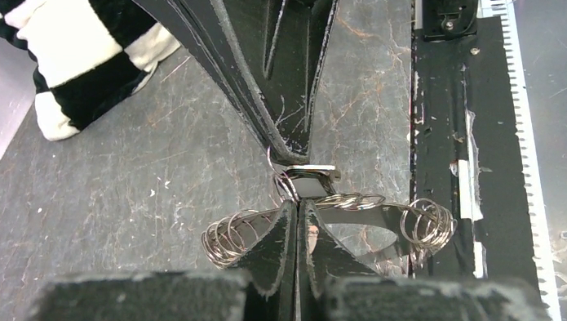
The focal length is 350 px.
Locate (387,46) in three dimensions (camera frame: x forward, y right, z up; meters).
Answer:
(0.499, 0.149, 0.164)

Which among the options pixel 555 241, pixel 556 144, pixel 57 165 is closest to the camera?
pixel 555 241

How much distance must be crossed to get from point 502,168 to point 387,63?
0.207 meters

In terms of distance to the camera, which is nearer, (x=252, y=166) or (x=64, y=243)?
(x=252, y=166)

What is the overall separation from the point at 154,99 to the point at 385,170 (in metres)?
0.400

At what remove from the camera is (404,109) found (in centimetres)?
44.3

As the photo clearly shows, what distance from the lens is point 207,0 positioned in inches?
4.89

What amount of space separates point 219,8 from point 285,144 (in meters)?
0.054

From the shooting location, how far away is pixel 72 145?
612 millimetres

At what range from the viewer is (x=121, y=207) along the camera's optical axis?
515 mm

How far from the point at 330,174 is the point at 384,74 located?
0.363m

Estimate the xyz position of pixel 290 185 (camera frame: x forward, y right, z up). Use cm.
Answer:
(15.0, 0.3, -1.0)

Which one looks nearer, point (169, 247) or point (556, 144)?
point (556, 144)

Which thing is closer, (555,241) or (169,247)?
(555,241)

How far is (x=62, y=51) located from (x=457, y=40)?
0.576m

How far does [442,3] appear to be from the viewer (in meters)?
0.485

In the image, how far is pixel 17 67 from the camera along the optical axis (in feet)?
2.324

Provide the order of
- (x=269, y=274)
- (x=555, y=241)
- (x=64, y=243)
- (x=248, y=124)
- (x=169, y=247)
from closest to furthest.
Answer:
(x=269, y=274) < (x=248, y=124) < (x=555, y=241) < (x=169, y=247) < (x=64, y=243)

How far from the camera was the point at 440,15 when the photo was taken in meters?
0.478

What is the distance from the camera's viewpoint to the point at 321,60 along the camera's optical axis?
0.502 feet

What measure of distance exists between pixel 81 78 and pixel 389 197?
0.491 meters

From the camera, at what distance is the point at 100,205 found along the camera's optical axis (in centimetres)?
53.0

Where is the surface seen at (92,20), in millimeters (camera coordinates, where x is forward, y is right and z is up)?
(539, -283, 208)
